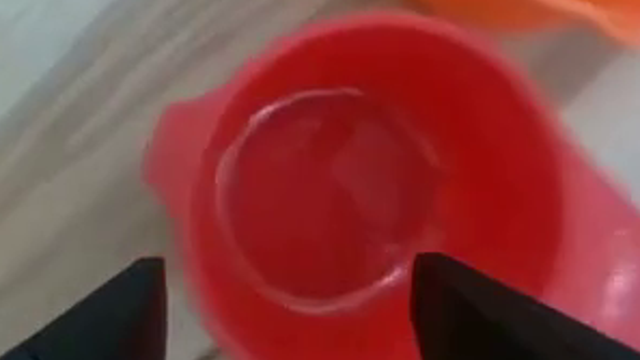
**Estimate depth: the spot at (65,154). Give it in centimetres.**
17.0 cm.

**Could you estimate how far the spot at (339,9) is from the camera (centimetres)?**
18.5 cm.

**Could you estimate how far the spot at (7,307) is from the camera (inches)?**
6.8 in.

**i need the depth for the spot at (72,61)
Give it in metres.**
0.167 m.

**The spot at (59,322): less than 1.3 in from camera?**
No.

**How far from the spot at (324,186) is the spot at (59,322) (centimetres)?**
10.8 cm.

